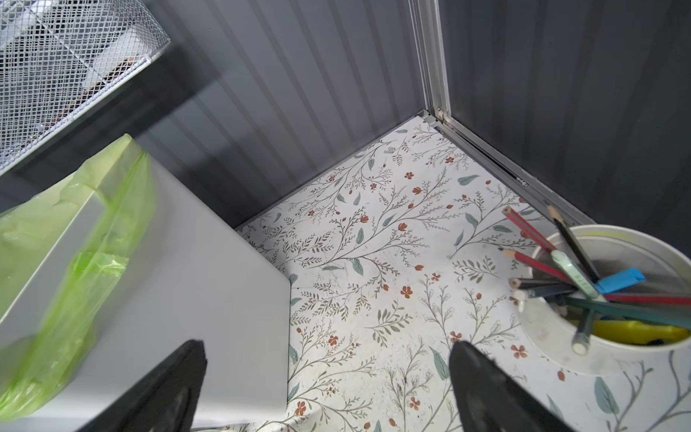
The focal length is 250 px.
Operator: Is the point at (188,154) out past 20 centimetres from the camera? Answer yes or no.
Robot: Yes
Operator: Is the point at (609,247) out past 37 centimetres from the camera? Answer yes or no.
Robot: No
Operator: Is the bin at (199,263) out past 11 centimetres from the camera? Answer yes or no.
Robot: Yes
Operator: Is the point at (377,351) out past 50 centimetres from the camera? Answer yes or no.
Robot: No
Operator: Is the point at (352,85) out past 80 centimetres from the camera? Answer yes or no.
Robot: No
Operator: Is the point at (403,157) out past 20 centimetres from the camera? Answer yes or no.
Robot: Yes
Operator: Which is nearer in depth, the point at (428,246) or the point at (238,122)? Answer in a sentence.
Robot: Looking at the point at (428,246) and the point at (238,122), the camera sits closer to the point at (428,246).
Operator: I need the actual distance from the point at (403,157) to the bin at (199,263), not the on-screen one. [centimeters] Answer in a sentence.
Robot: The distance of the point at (403,157) from the bin at (199,263) is about 40.8 centimetres.
